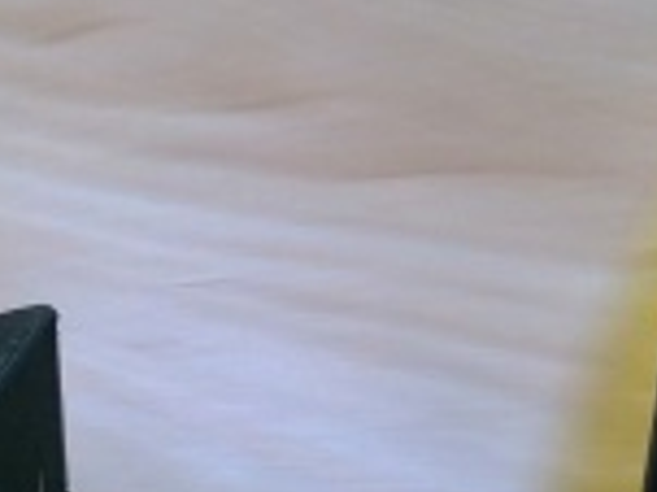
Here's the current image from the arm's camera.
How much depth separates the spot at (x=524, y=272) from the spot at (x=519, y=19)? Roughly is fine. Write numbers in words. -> four centimetres
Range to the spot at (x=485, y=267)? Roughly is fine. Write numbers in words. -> eighteen centimetres
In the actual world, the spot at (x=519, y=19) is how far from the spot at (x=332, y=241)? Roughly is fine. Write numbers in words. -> eight centimetres
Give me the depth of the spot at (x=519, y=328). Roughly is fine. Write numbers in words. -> seventeen centimetres
